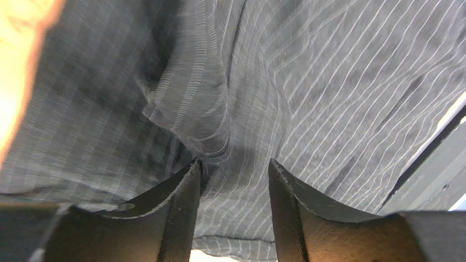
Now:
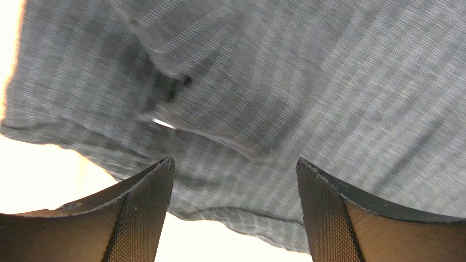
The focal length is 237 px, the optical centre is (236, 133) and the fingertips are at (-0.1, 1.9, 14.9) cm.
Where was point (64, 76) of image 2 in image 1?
[74, 144]
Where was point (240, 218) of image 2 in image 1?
[217, 244]
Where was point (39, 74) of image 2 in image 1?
[50, 143]
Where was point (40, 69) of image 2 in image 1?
[51, 139]
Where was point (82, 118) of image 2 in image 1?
[91, 180]
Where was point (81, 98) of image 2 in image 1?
[89, 162]
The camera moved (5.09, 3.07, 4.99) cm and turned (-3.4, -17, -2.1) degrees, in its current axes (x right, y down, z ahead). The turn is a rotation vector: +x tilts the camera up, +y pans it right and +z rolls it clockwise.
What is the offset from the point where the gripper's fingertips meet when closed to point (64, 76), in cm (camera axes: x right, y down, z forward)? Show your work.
In image 1: (74, 144)
Lens distortion: small
With the camera's turn undone = (74, 144) rotated by (3.4, 17, 2.1) degrees = (162, 125)
Disparity in x = 162 - 64 = 98 px
Pixels from centre = 162 - 236 = -74 px
Depth = (focal length * move right - pixels from centre * move ahead) / disparity = (237 * 5.09 - (-74) * 4.99) / 98 = (1206.33 - (-369.26)) / 98 = 1575.59 / 98 = 16.1 cm
Right of the camera = (x - centre x) * depth / focal length = (64 - 236) * 16.1 / 237 = -11.7 cm
Down from the camera = (y - centre y) * depth / focal length = (76 - 133) * 16.1 / 237 = -3.9 cm
From the fingertips = (right, down, depth) - fingertips = (-11.7, -3.9, 16.1) - (-0.1, 1.9, 14.9) = (-11.6, -5.8, 1.2) cm
Between the fingers? no
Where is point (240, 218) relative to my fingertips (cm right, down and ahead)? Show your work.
In image 1: (217, 244)
Lens distortion: small
With the camera's turn undone = (217, 244) rotated by (3.4, 17, 2.1) degrees = (284, 230)
Disparity in x = 284 - 240 = 44 px
Pixels from centre = 284 - 236 = 48 px
Depth = (focal length * move right - pixels from centre * move ahead) / disparity = (237 * 5.09 - 48 * 4.99) / 44 = (1206.33 - 239.52) / 44 = 966.81 / 44 = 22.0 cm
Right of the camera = (x - centre x) * depth / focal length = (240 - 236) * 22.0 / 237 = 0.4 cm
Down from the camera = (y - centre y) * depth / focal length = (218 - 133) * 22.0 / 237 = 7.9 cm
From the fingertips = (right, down, depth) - fingertips = (0.4, 7.9, 22.0) - (-0.1, 1.9, 14.9) = (0.5, 6.0, 7.1) cm
Between the fingers? no
